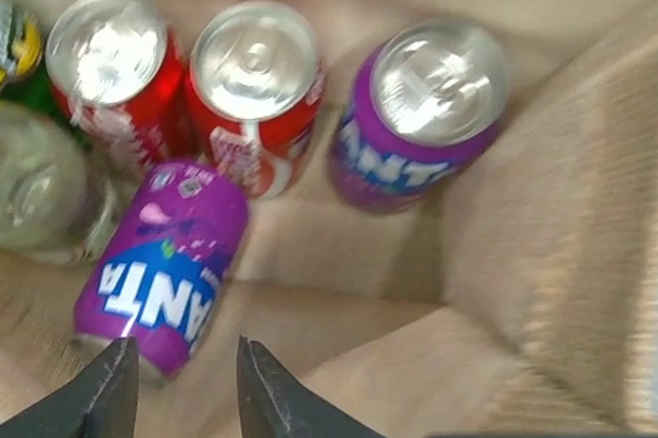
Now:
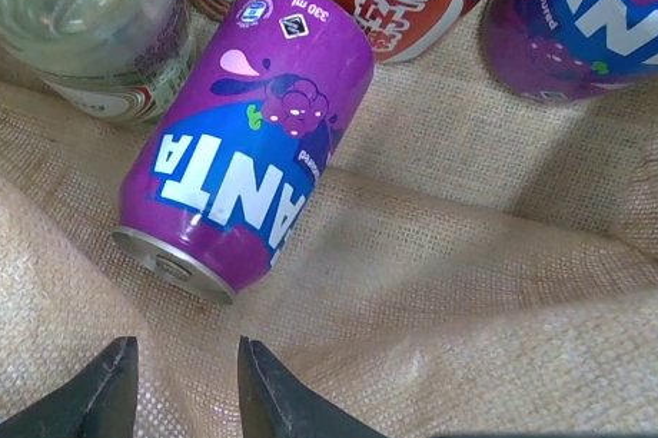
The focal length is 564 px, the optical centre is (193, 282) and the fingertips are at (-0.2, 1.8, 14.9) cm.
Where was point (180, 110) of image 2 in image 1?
[117, 248]
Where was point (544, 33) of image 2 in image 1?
[349, 171]
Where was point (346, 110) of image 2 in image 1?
[233, 239]
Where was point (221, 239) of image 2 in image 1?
[150, 337]
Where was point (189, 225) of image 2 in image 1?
[126, 327]
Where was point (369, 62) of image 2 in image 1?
[244, 204]
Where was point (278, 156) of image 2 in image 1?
[188, 273]
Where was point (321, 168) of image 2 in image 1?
[220, 279]
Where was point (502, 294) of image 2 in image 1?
[371, 356]
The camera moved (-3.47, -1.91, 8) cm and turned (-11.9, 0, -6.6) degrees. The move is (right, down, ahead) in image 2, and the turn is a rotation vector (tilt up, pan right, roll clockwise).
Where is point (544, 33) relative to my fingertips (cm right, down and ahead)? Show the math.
Same point in image 1: (349, 171)
Lens distortion: small
Without the rotation = (349, 171) rotated by (11.9, 0, 6.6) degrees = (378, 63)
Parallax in x = 378 - 544 = -166 px
Pixels from centre = 378 - 193 = 185 px
Depth = (focal length * move right - pixels from centre * move ahead) / parallax = (564 * (-3.47) - 185 * 8) / (-166) = (-1957.08 - 1480) / (-166) = -3437.08 / (-166) = 20.7 cm
Right of the camera ~ 13.1 cm
Down from the camera ~ -9.3 cm
From the fingertips = (right, down, depth) - fingertips = (13.1, -9.3, 20.7) - (-0.2, 1.8, 14.9) = (13.3, -11.1, 5.8) cm
Would closing now pinch that exact spot? no
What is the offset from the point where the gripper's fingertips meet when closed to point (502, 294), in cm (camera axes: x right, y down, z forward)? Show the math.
Same point in image 1: (371, 356)
Lens distortion: small
Without the rotation = (371, 356) rotated by (11.9, 0, 6.6) degrees = (366, 258)
Parallax in x = 366 - 502 = -136 px
Pixels from centre = 366 - 193 = 173 px
Depth = (focal length * move right - pixels from centre * move ahead) / parallax = (564 * (-3.47) - 173 * 8) / (-136) = (-1957.08 - 1384) / (-136) = -3341.08 / (-136) = 24.6 cm
Right of the camera = (x - centre x) * depth / focal length = (502 - 193) * 24.6 / 564 = 13.5 cm
Down from the camera = (y - centre y) * depth / focal length = (294 - 282) * 24.6 / 564 = 0.5 cm
From the fingertips = (right, down, depth) - fingertips = (13.5, 0.5, 24.6) - (-0.2, 1.8, 14.9) = (13.7, -1.3, 9.7) cm
Would closing now pinch that exact spot? no
